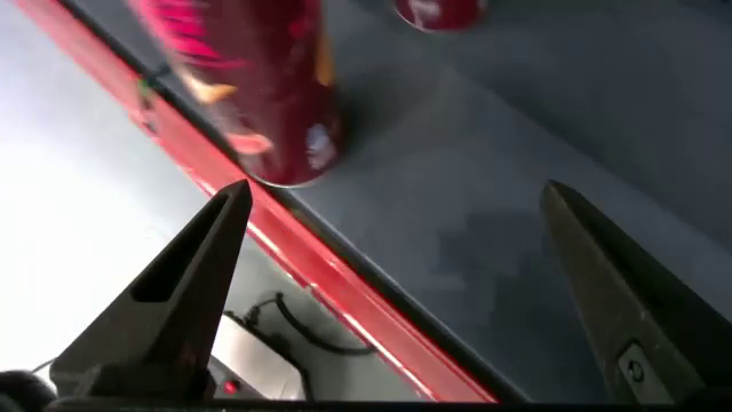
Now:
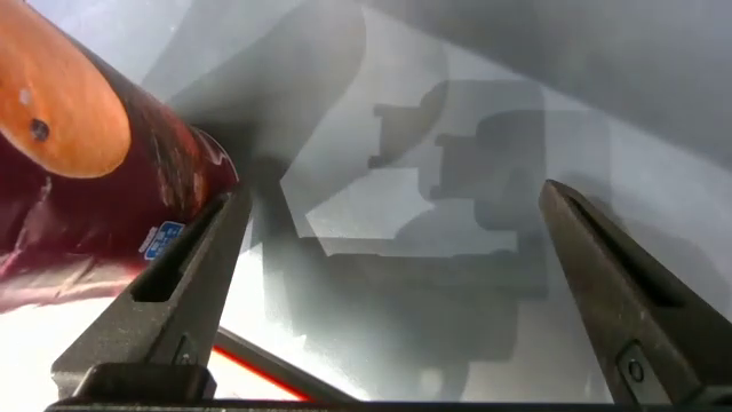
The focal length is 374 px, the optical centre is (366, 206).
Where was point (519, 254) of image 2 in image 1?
[495, 198]
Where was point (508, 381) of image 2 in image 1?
[471, 268]
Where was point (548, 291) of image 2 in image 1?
[508, 223]
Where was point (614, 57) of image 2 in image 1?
[581, 103]
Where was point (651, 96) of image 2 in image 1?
[600, 129]
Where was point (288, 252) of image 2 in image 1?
[354, 167]
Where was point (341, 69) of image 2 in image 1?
[411, 75]
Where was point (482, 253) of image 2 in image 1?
[471, 192]
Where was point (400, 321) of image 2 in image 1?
[412, 218]
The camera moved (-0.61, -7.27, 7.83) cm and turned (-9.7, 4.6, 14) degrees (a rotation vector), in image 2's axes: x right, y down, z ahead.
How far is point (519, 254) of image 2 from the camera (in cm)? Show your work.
In image 1: (495, 198)
Lens distortion: small
Without the rotation = (495, 198) rotated by (9.7, -4.6, -14) degrees = (452, 108)
Parallax in y = 108 − 254 = -146 px
Pixels from centre = 108 − 206 = -98 px
Depth = (focal length × move down − pixels from centre × move ahead) ÷ parallax = (374 × (-7.27) − (-98) × 7.83) ÷ (-146) = (-2718.98 − (-767.34)) ÷ (-146) = -1951.64 ÷ (-146) = 13.4 cm
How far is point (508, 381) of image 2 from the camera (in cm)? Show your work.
In image 1: (471, 268)
Lens distortion: small
Without the rotation = (471, 268) rotated by (9.7, -4.6, -14) degrees = (443, 181)
Parallax in y = 181 − 381 = -200 px
Pixels from centre = 181 − 206 = -25 px
Depth = (focal length × move down − pixels from centre × move ahead) ÷ parallax = (374 × (-7.27) − (-25) × 7.83) ÷ (-200) = (-2718.98 − (-195.75)) ÷ (-200) = -2523.23 ÷ (-200) = 12.6 cm
